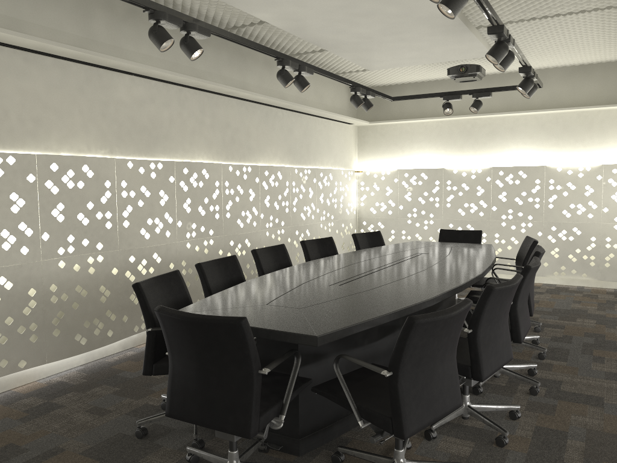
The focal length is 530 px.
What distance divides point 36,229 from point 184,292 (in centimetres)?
112

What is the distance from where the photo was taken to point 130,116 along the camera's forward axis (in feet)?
12.9

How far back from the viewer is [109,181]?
12.2ft

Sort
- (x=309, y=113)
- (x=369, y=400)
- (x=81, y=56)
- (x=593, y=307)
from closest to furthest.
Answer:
(x=369, y=400)
(x=81, y=56)
(x=593, y=307)
(x=309, y=113)

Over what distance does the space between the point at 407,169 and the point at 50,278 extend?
4808mm

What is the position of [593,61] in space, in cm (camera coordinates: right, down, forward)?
(303, -181, 568)

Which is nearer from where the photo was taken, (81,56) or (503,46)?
(503,46)

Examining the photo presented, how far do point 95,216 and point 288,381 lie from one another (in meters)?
2.18

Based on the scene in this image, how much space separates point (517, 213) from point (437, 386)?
4.92 meters

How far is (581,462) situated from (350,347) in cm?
111

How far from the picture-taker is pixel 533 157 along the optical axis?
640 cm

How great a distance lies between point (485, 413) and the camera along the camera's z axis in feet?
9.21

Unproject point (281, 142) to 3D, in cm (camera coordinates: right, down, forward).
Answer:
(-29, -96, 577)

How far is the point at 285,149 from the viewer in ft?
19.2

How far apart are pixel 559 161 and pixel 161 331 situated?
5.35m

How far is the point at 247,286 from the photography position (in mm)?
2923

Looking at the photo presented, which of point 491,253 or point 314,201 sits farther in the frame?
point 314,201

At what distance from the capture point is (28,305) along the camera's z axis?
10.6 ft

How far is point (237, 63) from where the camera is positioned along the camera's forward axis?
5035 mm

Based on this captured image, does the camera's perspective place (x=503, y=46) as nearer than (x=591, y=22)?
Yes

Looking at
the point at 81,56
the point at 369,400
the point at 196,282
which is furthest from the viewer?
the point at 196,282

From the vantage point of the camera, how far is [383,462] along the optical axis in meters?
2.18

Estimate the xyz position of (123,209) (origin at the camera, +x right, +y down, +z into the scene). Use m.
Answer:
(-1.33, -0.16, 3.84)
